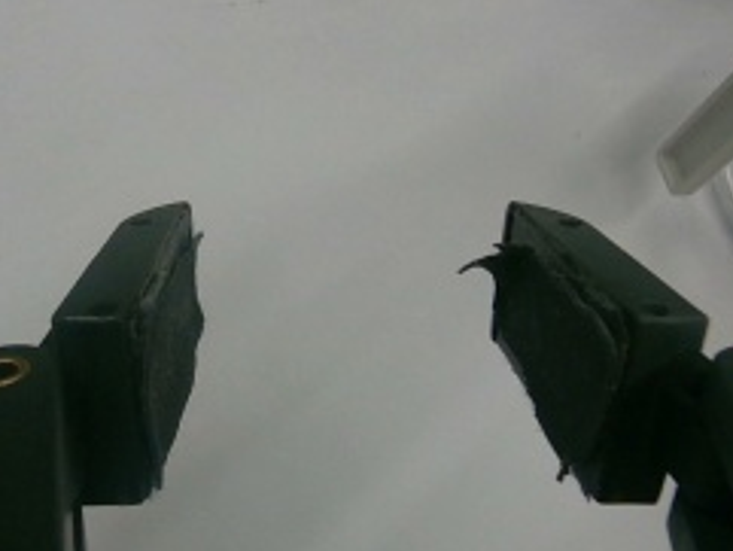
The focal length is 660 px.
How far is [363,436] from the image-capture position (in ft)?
0.69

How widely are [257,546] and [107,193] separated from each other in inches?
5.25

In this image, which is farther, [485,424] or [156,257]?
[485,424]

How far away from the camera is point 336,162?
0.26 metres

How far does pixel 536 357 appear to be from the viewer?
0.10m

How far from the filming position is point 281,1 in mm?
303

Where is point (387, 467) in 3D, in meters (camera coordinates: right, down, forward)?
(0.006, 0.059, 0.207)

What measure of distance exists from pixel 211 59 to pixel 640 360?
242mm

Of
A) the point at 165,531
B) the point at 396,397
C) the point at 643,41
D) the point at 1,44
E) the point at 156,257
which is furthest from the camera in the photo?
the point at 643,41

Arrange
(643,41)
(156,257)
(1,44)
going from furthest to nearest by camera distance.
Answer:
(643,41) > (1,44) > (156,257)

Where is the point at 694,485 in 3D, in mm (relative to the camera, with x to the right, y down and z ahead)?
(36, 23, 77)

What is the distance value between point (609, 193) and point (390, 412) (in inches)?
5.55

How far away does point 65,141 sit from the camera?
0.24 metres

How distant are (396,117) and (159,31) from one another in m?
0.11

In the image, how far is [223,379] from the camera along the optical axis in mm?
209

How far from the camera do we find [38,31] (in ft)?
0.87

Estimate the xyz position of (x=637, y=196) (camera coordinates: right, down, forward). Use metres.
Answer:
(0.113, -0.033, 0.289)

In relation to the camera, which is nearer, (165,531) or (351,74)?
(165,531)

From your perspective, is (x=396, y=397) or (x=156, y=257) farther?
(x=396, y=397)

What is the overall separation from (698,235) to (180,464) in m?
0.22

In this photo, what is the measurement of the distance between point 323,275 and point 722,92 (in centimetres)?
16.2

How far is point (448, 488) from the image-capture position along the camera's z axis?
0.21m

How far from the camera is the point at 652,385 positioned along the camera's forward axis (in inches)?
3.19
